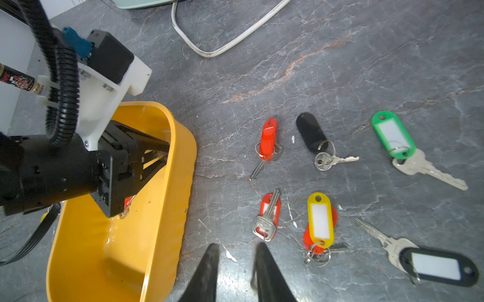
Question: Which side of the image, right or left, is farther from the yellow tag at 318,200?
Answer: Left

Question: Counting everything to the gripper's right as seen by the camera, is the yellow tag at 318,200 one of the things counted?
Answer: Yes

